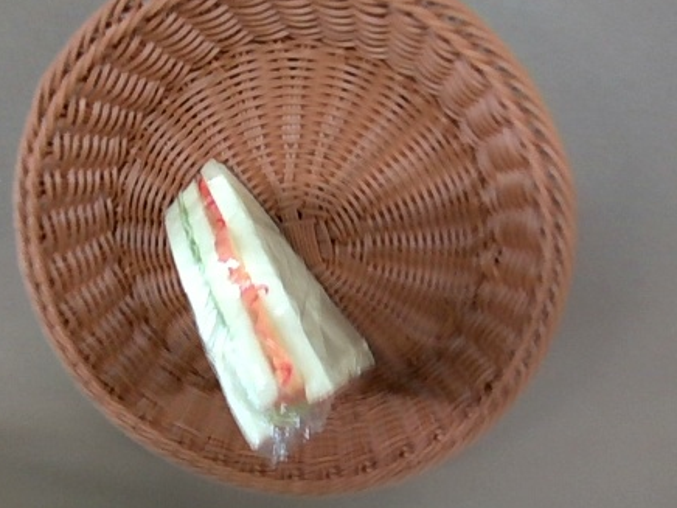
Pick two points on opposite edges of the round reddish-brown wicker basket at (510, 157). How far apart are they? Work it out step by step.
Real size ≈ 28.9 cm
Opposite edges: (17, 223), (573, 223)
Size in the image = 573 - 17 = 556 px
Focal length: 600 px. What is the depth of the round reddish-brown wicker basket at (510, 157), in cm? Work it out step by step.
Depth = focal length * real size / size in the image = 600 * 28.9 / 556 = 31.2 cm
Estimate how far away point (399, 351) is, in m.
0.38
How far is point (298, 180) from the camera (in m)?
0.34
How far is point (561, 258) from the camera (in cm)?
31.0
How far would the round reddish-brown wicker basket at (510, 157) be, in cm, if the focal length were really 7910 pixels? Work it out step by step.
Depth = focal length * real size / size in the image = 7910 * 28.9 / 556 = 411.1 cm
